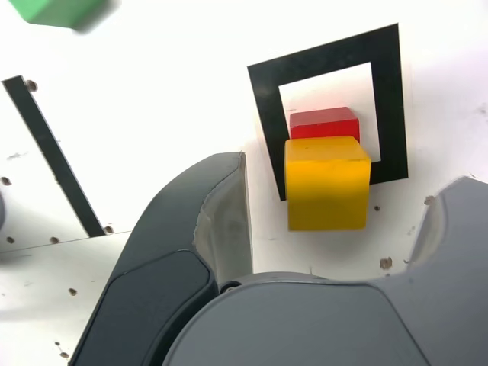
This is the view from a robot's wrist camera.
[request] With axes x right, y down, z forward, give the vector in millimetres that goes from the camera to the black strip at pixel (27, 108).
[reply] (-174, -61, 240)
